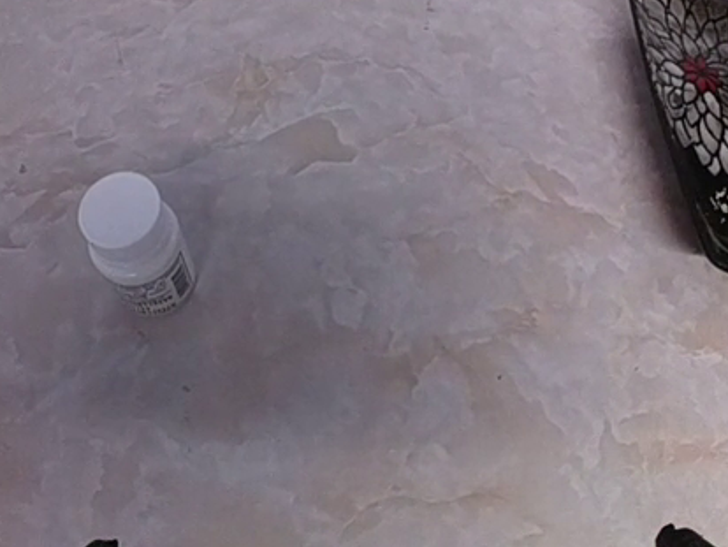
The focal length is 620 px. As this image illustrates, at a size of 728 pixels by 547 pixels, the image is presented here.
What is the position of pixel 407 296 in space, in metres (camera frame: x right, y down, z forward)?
(0.017, 0.009, 0.250)

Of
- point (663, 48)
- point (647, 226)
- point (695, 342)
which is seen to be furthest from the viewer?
point (663, 48)

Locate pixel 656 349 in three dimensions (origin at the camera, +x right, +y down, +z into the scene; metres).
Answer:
(0.128, 0.033, 0.251)

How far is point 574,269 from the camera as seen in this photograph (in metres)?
0.262

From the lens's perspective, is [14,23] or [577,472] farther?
[14,23]

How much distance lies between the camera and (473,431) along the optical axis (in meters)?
0.231

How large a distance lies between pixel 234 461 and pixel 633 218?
0.208m

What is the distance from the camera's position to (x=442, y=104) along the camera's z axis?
29.1 cm

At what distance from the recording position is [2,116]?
0.878 feet

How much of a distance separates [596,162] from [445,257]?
0.318ft

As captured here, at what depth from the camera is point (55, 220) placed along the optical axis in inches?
9.80

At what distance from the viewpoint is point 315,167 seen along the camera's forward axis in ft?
0.886

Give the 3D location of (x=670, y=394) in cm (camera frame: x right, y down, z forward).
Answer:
(13.2, 5.3, 24.3)

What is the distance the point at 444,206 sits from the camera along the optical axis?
0.880ft

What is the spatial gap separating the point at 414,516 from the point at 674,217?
7.43 inches

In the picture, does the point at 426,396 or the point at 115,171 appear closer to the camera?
the point at 426,396

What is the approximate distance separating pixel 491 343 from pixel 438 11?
185 millimetres

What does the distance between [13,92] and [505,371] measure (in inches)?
10.70

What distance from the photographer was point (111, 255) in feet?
0.623

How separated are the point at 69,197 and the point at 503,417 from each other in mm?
207

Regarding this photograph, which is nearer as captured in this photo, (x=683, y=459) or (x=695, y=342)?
(x=683, y=459)

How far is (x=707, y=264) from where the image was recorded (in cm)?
27.1

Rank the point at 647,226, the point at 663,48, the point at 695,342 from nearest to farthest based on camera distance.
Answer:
the point at 695,342
the point at 647,226
the point at 663,48
